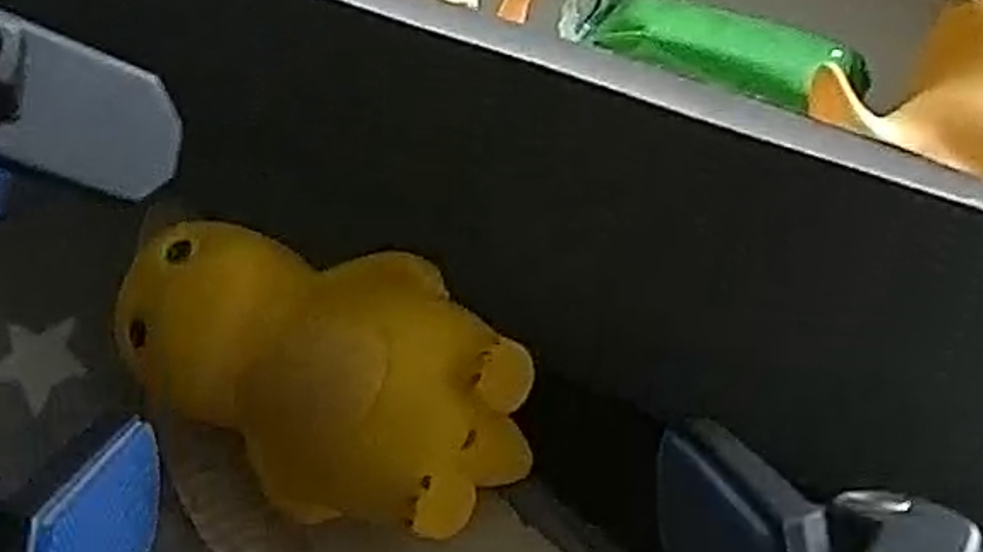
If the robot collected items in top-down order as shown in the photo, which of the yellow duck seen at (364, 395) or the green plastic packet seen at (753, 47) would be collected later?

the yellow duck

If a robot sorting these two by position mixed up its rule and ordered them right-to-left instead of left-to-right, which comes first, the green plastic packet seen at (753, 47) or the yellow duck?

the green plastic packet

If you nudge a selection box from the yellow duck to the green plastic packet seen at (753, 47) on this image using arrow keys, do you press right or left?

right

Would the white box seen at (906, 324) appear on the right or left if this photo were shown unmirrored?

right

